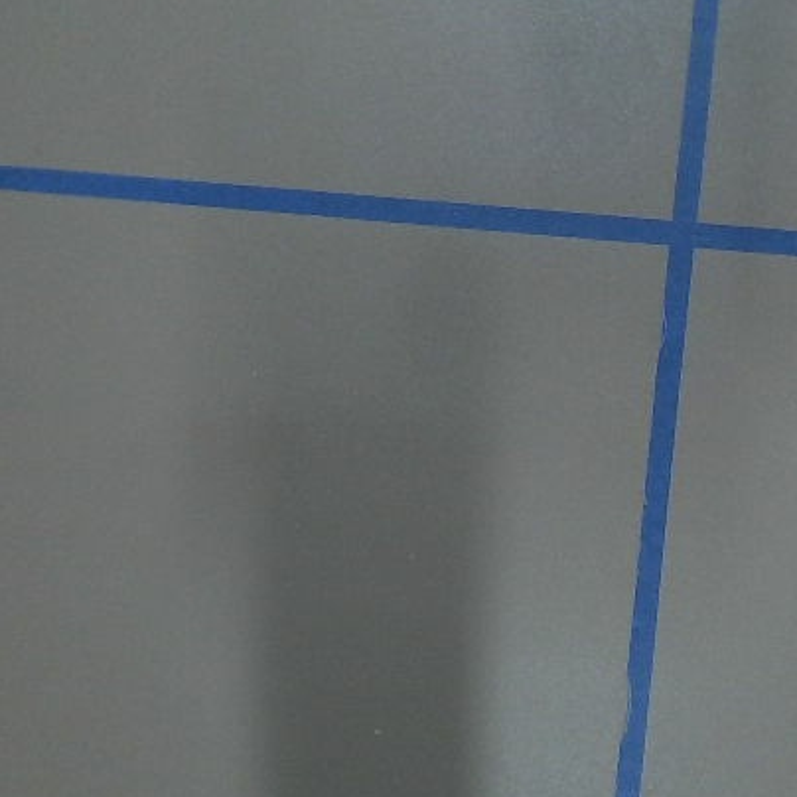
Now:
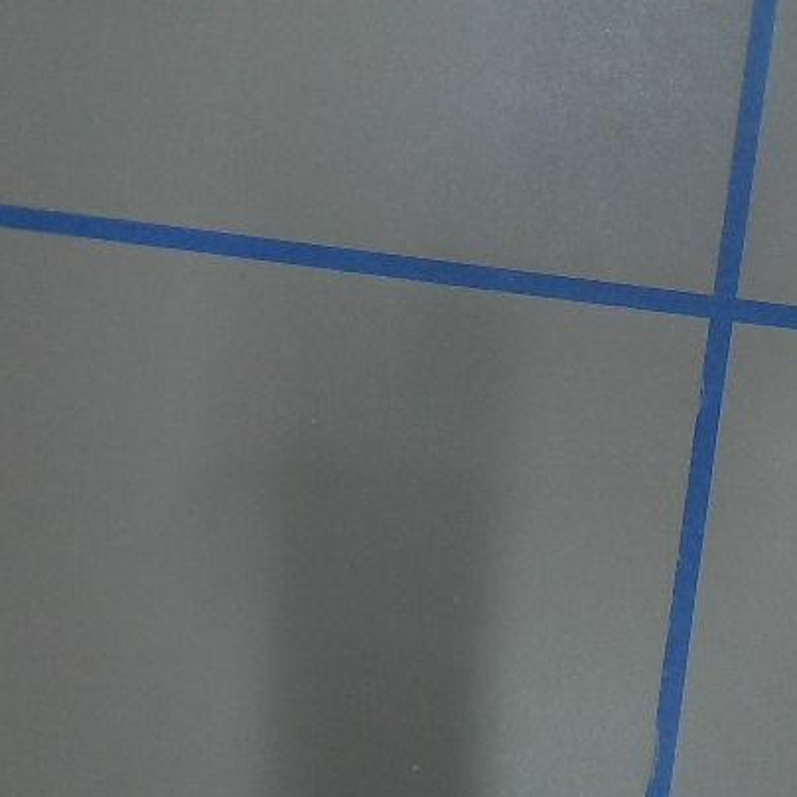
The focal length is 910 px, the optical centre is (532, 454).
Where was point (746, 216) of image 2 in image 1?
[705, 133]
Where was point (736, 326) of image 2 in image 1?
[698, 253]
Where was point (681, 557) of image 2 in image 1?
[648, 500]
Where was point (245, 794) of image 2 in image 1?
[205, 762]
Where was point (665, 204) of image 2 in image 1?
[618, 124]
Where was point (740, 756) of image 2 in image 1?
[717, 706]
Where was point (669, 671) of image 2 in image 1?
[640, 620]
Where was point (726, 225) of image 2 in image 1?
[684, 145]
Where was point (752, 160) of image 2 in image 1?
[710, 73]
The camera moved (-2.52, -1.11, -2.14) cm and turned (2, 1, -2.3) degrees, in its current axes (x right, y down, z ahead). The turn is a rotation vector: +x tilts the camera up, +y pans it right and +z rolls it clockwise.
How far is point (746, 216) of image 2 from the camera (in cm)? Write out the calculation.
Match in image 1: (705, 133)
Lens distortion: small
Corrected for the turn = (705, 133) rotated by (-2, -1, 2.3) degrees = (699, 176)
Parallax in x = 699 - 746 = -47 px
Pixels from centre = 699 - 532 = 167 px
Depth = (focal length * move right - pixels from centre * move ahead) / parallax = (910 * (-2.52) - 167 * (-2.14)) / (-47) = (-2293.2 - (-357.38)) / (-47) = -1935.82 / (-47) = 41.2 cm
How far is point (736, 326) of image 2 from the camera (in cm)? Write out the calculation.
Match in image 1: (698, 253)
Lens distortion: small
Corrected for the turn = (698, 253) rotated by (-2, -1, 2.3) degrees = (688, 293)
Parallax in x = 688 - 736 = -48 px
Pixels from centre = 688 - 532 = 156 px
Depth = (focal length * move right - pixels from centre * move ahead) / parallax = (910 * (-2.52) - 156 * (-2.14)) / (-48) = (-2293.2 - (-333.84)) / (-48) = -1959.36 / (-48) = 40.8 cm
